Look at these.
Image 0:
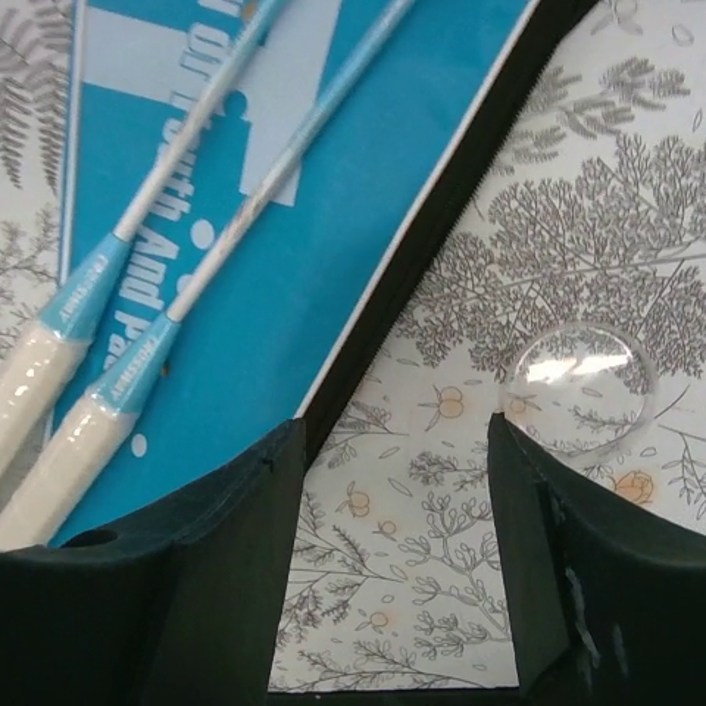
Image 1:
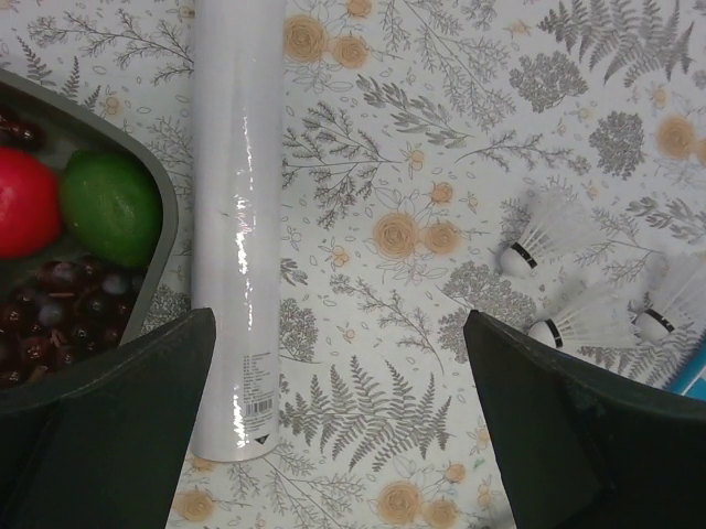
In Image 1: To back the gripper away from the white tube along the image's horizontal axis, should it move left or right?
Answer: Right.
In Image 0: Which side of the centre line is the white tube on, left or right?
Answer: Left.
